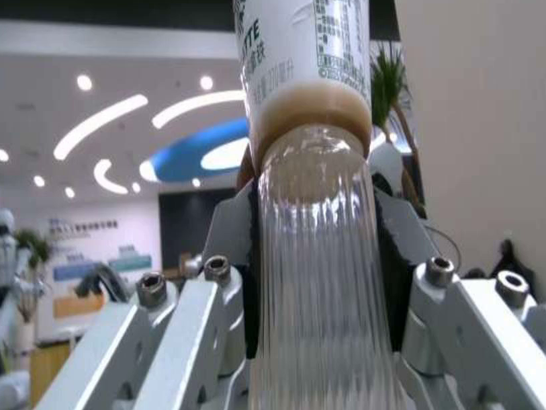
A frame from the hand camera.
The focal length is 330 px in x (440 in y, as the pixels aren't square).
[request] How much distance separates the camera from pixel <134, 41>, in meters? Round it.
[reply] Roughly 3.51 m.
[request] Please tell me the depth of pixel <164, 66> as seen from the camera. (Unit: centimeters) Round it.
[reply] Pixel <164, 66> sits about 373 cm away.
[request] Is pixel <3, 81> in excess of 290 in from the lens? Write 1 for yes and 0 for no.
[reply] 0
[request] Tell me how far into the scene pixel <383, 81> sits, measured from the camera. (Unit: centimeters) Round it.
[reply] Estimated at 246 cm.
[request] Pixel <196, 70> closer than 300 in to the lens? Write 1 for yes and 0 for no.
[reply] 1
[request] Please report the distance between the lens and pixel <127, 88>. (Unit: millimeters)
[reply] Roughly 3889 mm from the viewpoint.
